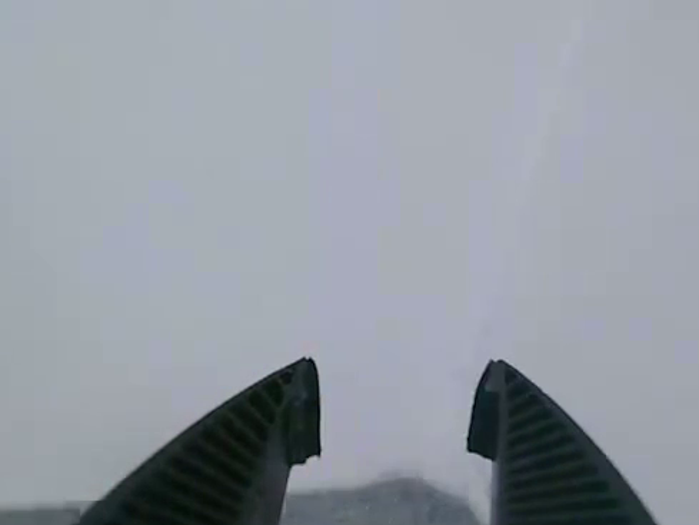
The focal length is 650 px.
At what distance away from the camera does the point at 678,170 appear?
17.12 inches

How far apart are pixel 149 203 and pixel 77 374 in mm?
132

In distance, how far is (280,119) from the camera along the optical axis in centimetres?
43.0

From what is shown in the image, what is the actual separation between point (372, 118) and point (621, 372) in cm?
25.2

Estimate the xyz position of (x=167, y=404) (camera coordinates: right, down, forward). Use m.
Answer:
(-0.135, 0.105, 0.489)

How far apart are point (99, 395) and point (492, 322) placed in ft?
1.03

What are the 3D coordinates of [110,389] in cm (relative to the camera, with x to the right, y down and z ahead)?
(-17.0, 9.0, 46.7)

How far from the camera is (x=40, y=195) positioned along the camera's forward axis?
394 millimetres

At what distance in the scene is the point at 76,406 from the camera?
1.512 ft

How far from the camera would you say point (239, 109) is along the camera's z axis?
416 mm

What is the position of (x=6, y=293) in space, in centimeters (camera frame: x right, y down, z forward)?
(-21.6, 2.0, 41.1)

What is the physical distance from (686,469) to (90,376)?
0.40 metres

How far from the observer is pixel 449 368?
585 mm

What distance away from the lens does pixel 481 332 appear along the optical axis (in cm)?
56.4

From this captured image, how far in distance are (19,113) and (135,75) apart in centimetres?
6.8

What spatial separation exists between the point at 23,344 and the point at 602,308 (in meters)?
0.40

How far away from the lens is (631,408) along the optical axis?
0.46 meters

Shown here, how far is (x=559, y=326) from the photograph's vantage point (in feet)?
1.65
